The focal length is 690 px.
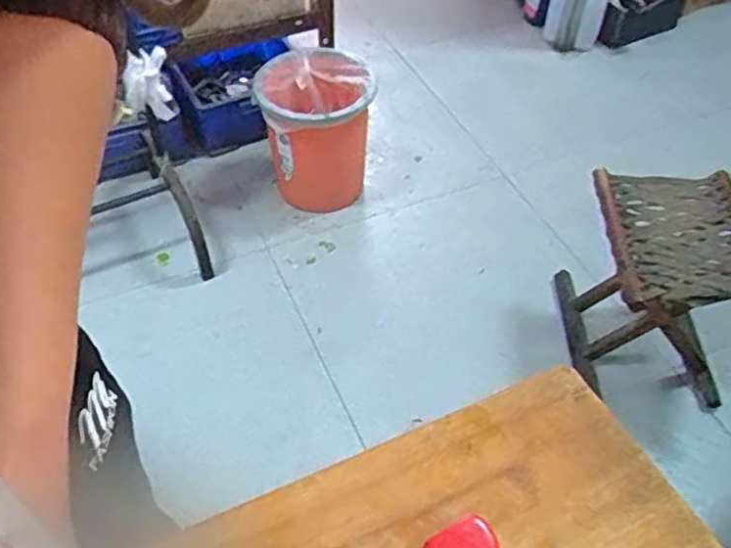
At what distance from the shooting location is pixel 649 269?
1.073 m

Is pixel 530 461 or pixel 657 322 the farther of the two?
pixel 657 322

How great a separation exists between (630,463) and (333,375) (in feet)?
3.047

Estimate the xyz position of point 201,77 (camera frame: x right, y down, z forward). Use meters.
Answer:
(-0.419, -0.500, 1.773)

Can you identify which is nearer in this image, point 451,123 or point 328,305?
point 328,305

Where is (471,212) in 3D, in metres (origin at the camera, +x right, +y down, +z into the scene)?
(0.235, -0.136, 1.557)

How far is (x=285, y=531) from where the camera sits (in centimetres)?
32.0

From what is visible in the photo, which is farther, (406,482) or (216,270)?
(216,270)

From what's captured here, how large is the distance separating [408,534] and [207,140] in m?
1.404

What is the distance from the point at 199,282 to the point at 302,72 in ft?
1.574

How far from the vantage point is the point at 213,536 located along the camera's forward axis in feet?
1.038

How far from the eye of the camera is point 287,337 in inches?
51.02

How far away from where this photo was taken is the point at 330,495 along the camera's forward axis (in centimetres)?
33.3

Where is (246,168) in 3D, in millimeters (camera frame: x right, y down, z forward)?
(-268, -235, 1555)

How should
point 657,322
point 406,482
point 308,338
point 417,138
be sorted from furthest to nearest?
1. point 417,138
2. point 308,338
3. point 657,322
4. point 406,482

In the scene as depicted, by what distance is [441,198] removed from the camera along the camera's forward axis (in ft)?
5.109

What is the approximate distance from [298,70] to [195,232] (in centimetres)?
40.2

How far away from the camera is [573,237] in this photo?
151.2cm

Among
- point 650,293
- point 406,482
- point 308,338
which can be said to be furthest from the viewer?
point 308,338

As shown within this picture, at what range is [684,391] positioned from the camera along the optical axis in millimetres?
1252

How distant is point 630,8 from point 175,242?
4.731ft

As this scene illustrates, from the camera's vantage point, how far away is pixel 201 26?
1404 mm

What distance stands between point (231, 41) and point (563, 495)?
1.305 meters
